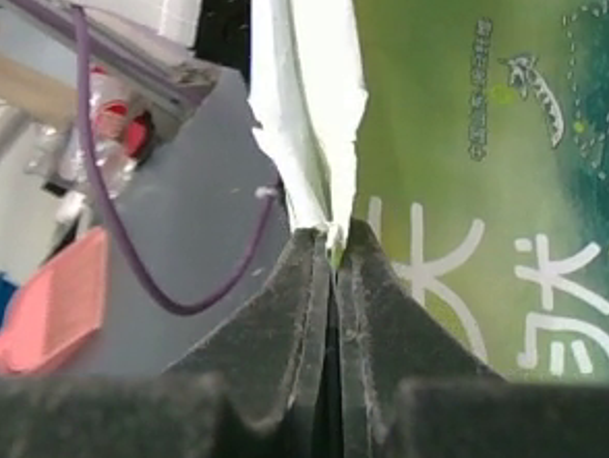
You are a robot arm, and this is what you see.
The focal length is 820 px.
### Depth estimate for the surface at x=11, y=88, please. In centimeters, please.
106 centimeters

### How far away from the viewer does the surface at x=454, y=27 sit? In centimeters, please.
20 centimeters

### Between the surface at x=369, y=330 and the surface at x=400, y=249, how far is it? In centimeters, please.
8 centimeters

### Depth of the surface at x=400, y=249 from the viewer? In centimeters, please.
17 centimeters

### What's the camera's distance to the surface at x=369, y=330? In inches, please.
4 inches

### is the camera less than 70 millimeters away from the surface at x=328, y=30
No

